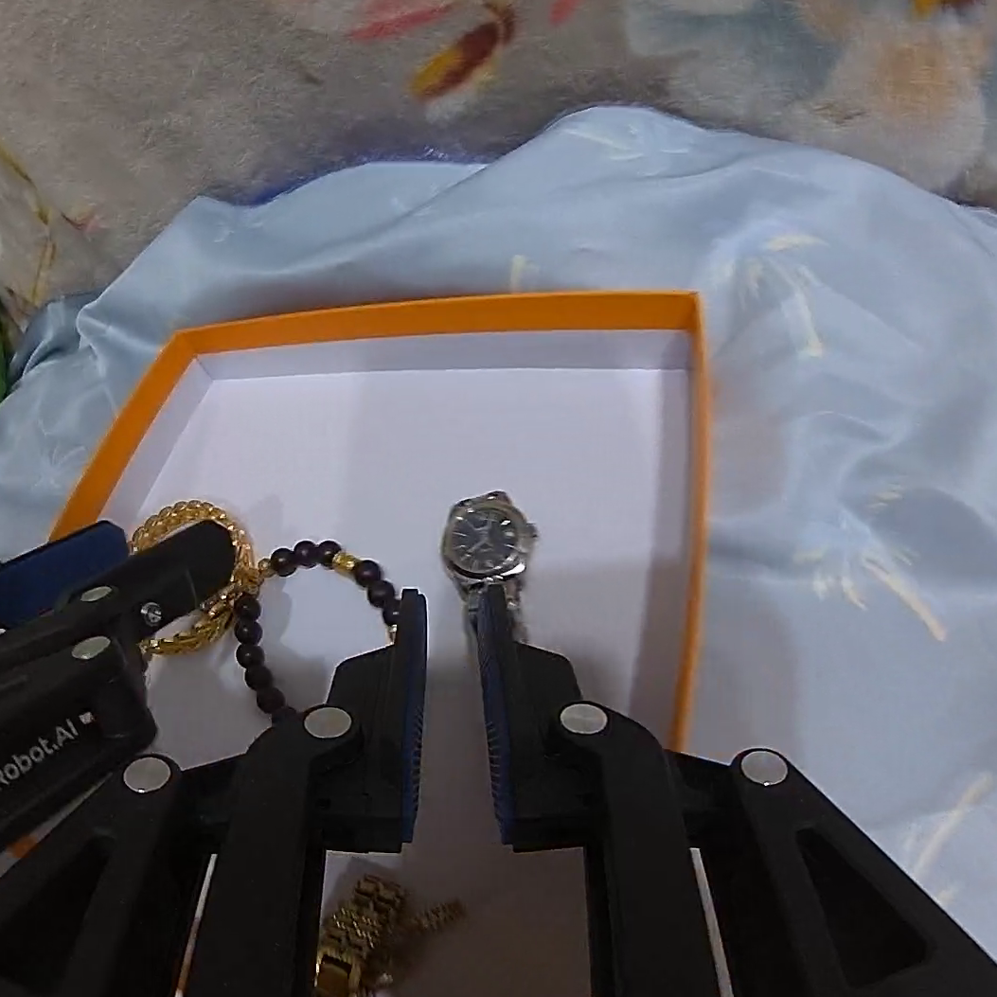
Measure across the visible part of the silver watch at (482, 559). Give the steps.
True size ≈ 3.4 cm
Edge pixels: (469, 611), (501, 491)
Apparent size = √((501 − 469)² + (611 − 491)²) = 124 px
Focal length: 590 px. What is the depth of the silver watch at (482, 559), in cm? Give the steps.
Depth = focal length × true size ÷ apparent size = 590 × 3.4 ÷ 124 = 16.2 cm
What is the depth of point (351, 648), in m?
0.155
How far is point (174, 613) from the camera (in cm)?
12.6
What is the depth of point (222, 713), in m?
0.153
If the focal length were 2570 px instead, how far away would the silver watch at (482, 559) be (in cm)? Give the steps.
Depth = focal length × true size ÷ apparent size = 2570 × 3.4 ÷ 124 = 70.5 cm
